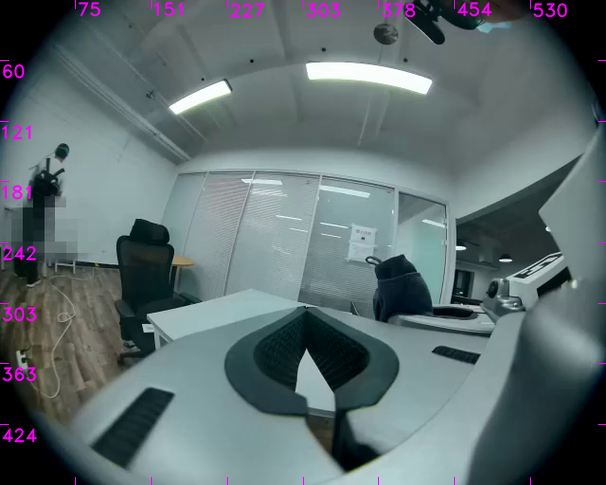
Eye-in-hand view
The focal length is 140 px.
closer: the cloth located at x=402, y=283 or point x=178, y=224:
cloth located at x=402, y=283
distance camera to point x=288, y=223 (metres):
2.06
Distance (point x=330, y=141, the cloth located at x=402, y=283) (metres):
2.80
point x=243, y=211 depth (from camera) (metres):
2.21
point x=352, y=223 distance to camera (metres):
1.94
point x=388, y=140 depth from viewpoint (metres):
2.08
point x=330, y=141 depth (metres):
2.23
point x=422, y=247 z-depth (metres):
1.85
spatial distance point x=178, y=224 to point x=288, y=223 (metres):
2.47
